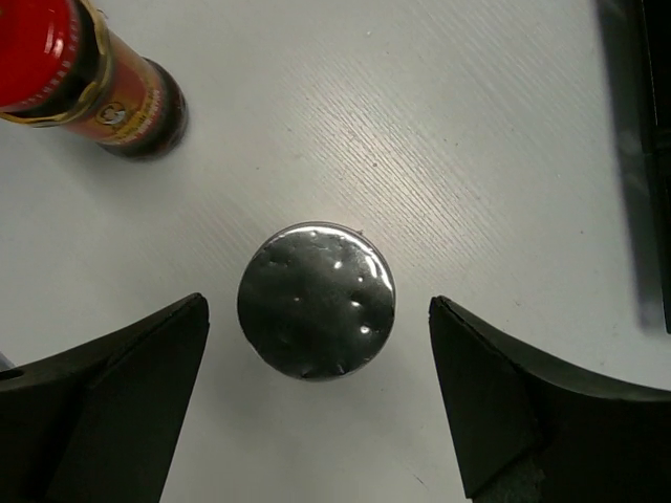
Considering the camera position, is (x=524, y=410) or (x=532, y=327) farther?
(x=532, y=327)

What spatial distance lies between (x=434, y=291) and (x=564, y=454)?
9.21 inches

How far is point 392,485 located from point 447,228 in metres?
0.19

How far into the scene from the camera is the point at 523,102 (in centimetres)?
28.4

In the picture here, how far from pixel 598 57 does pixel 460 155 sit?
0.12 metres

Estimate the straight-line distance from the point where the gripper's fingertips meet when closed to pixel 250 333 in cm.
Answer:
2.7

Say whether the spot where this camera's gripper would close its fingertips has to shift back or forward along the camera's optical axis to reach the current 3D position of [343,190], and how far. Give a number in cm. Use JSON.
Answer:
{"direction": "forward", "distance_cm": 14.0}

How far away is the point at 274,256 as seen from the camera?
0.14 metres

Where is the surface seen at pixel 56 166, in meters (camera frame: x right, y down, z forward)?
(-0.199, -0.065, 0.289)

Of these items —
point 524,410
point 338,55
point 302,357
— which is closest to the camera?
point 524,410

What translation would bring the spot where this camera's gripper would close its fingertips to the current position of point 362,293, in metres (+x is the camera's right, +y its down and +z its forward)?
(0.016, -0.004, -0.006)

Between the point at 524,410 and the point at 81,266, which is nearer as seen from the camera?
the point at 524,410

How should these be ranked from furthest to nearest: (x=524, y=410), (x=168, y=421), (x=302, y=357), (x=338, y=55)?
1. (x=338, y=55)
2. (x=302, y=357)
3. (x=168, y=421)
4. (x=524, y=410)

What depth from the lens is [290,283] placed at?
0.14 m

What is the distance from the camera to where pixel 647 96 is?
262 mm

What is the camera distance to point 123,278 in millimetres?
294

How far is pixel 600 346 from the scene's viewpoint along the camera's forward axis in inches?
11.63

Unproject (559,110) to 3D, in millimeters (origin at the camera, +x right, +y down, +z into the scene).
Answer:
(156, -103, 284)

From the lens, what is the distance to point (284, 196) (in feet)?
0.95

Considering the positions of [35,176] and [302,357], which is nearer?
[302,357]

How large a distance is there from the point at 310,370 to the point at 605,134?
0.27 m

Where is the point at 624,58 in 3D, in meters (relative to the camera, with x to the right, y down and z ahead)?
(0.200, -0.138, 0.281)

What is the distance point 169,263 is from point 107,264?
45 mm

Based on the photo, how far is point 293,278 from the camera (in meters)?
0.14

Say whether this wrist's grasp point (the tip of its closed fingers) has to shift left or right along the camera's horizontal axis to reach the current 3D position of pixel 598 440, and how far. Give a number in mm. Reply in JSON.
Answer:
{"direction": "right", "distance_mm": 42}

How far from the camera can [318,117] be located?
28.6 cm

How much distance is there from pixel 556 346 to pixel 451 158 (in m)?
0.16
